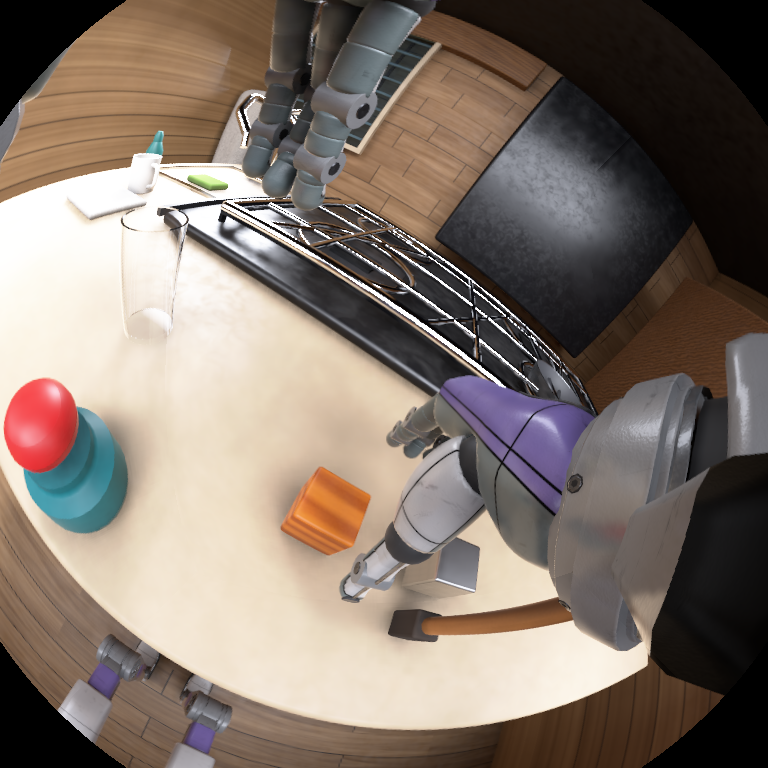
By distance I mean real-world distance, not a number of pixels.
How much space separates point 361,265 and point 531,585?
2.070 feet

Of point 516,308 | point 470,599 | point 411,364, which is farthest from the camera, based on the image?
point 516,308

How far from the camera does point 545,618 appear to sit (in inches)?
3.50

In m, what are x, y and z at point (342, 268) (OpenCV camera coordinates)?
(-0.066, -0.184, 0.415)

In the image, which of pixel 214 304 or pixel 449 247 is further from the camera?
pixel 449 247

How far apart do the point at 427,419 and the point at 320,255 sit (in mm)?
362

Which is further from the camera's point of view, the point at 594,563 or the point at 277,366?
the point at 277,366

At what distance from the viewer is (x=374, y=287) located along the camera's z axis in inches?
16.65

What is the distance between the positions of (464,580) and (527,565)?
191 millimetres

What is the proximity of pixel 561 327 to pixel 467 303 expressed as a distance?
915 mm

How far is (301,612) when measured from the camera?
155 millimetres

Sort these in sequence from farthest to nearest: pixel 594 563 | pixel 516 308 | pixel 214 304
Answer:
pixel 516 308
pixel 214 304
pixel 594 563

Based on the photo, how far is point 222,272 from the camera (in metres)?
0.36

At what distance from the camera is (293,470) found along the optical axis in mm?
237

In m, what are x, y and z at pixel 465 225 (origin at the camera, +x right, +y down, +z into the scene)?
(0.391, -0.760, 1.148)

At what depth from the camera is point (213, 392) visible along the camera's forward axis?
9.41 inches

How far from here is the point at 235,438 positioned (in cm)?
22.4

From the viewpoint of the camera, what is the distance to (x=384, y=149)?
1171mm

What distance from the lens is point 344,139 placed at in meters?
0.07

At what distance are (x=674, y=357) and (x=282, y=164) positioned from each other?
136.1 centimetres

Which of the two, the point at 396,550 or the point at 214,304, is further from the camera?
the point at 214,304

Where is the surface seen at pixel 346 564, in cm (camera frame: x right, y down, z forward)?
(-3.2, 15.4, 20.1)

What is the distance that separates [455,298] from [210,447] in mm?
777
